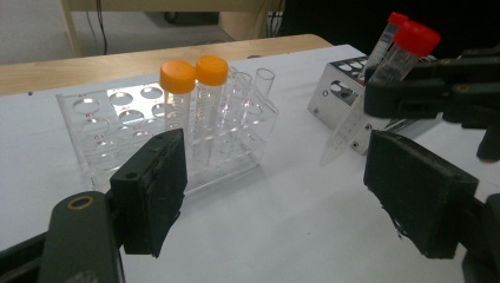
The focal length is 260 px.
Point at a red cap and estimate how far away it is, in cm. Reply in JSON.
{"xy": [418, 38], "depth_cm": 13.7}
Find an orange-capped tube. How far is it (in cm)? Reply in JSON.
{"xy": [177, 72], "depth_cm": 14.9}
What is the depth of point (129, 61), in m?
0.401
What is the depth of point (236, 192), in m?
0.244
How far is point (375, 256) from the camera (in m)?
0.225
